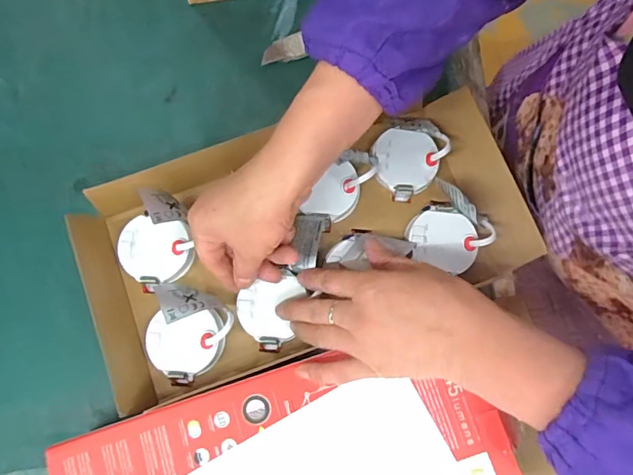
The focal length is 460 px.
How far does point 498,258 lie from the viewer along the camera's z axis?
408 millimetres

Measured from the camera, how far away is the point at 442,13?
0.247m

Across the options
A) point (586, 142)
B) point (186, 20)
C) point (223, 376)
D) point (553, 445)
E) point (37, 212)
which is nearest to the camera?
point (553, 445)

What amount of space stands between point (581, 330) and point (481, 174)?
22.4cm

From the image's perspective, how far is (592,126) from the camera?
0.939ft

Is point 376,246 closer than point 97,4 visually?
Yes

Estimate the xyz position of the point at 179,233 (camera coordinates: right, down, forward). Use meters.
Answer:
(-0.118, -0.003, 0.393)

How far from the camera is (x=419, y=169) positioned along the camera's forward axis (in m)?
0.413

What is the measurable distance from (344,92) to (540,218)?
0.226m

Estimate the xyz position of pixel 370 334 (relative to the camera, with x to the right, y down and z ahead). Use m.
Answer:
(0.036, 0.065, 0.304)

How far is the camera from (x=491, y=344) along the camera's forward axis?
0.881 feet

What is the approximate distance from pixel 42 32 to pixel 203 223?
1.057ft

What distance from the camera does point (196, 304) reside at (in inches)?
14.12

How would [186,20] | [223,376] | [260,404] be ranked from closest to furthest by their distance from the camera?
[260,404] < [223,376] < [186,20]

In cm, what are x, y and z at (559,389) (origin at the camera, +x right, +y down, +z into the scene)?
(13.4, 8.4, 25.2)

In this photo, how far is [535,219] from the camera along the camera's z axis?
399 millimetres

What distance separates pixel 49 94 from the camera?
0.453 meters

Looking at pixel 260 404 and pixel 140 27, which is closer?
pixel 260 404

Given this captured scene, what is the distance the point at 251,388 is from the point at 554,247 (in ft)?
0.854

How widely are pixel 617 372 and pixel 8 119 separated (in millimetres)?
527

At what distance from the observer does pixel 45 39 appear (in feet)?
1.538

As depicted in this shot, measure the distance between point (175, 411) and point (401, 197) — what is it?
0.848ft

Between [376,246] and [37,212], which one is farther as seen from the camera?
[37,212]
